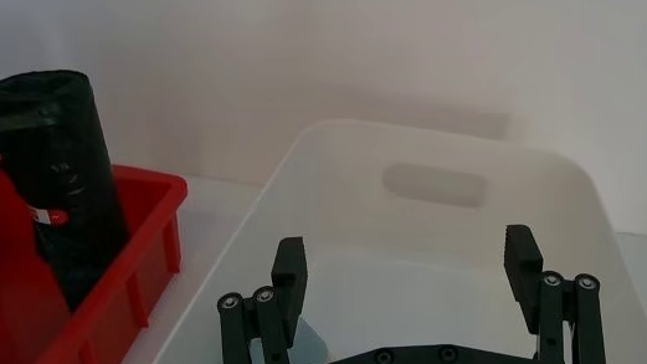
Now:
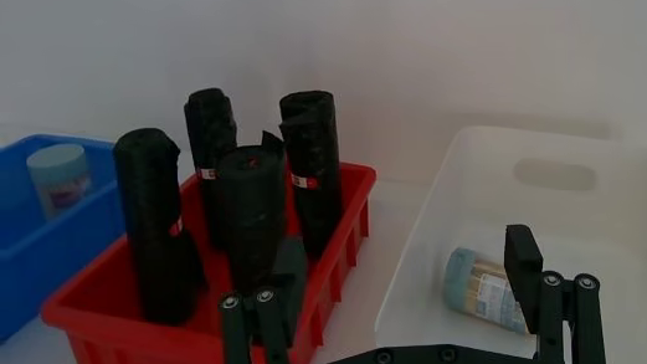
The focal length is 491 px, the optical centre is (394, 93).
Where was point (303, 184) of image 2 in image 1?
[44, 219]
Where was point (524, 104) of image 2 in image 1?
[402, 86]
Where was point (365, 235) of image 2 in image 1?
[175, 271]
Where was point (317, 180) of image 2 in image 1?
[68, 211]
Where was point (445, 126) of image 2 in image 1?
[299, 111]
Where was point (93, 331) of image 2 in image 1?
out of view
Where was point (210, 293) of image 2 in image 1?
out of view
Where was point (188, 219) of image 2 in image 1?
out of view
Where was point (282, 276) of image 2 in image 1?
on the gripper
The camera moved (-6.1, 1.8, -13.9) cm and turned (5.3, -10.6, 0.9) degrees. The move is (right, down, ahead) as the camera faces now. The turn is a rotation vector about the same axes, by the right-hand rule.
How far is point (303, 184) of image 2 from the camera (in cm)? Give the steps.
Match in image 1: (44, 219)
Lens distortion: small
With the camera's turn undone = (44, 219) rotated by (-5.3, 10.6, -0.9) degrees = (161, 257)
Shift in x = 161 - 303 = -142 px
Pixels from centre = 161 - 394 = -233 px
Depth = (focal length * move right - pixels from centre * move ahead) / shift = (491 * (-6.1) - (-233) * (-13.9)) / (-142) = (-2995.1 - 3238.7) / (-142) = -6233.8 / (-142) = 43.9 cm
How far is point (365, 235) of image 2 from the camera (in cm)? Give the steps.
Match in image 1: (175, 271)
Lens distortion: small
With the camera's turn undone = (175, 271) rotated by (-5.3, 10.6, -0.9) degrees = (274, 314)
Shift in x = 274 - 365 = -91 px
Pixels from centre = 274 - 394 = -120 px
Depth = (focal length * move right - pixels from centre * move ahead) / shift = (491 * (-6.1) - (-120) * (-13.9)) / (-91) = (-2995.1 - 1668) / (-91) = -4663.1 / (-91) = 51.2 cm
